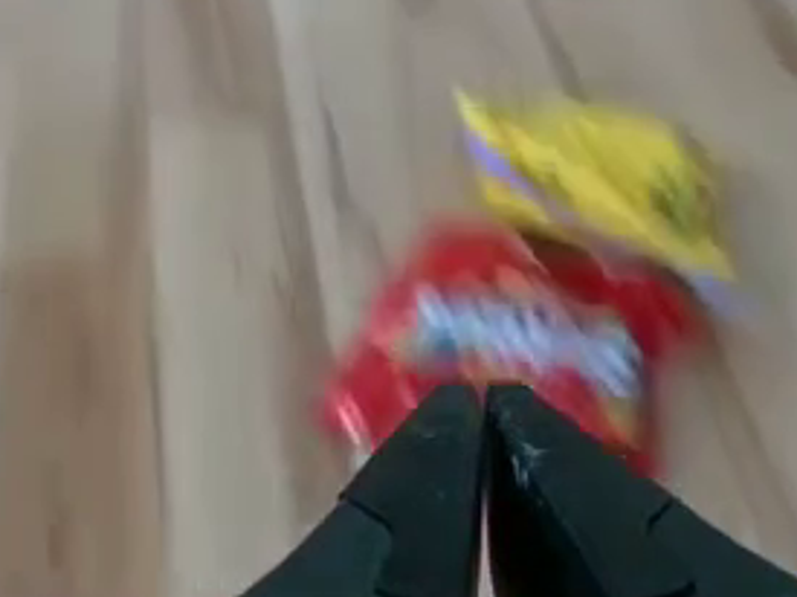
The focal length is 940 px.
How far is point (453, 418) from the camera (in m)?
0.091
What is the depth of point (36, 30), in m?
0.327
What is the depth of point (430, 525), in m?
0.069
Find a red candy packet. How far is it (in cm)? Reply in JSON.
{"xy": [531, 314], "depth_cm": 23.1}
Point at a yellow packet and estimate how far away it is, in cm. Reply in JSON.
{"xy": [598, 172], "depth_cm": 24.6}
